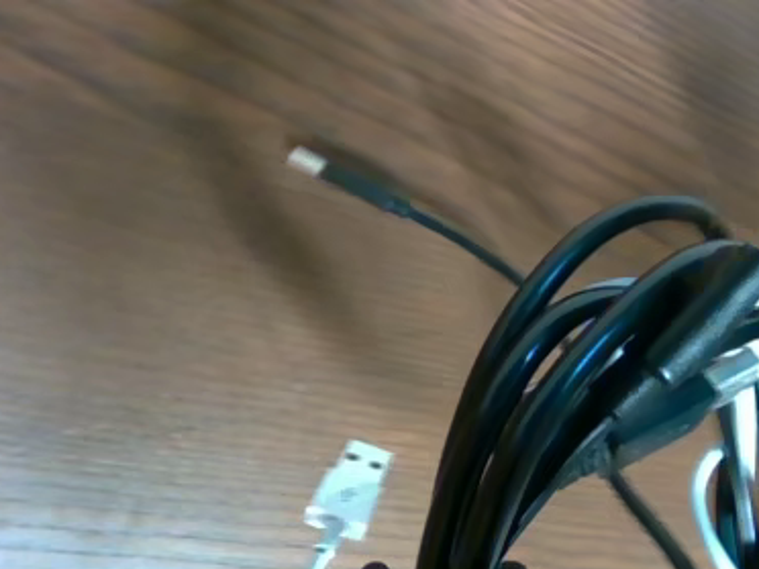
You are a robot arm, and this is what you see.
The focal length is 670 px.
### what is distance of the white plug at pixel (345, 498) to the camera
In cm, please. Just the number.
25.5

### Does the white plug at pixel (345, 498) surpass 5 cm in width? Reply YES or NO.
NO

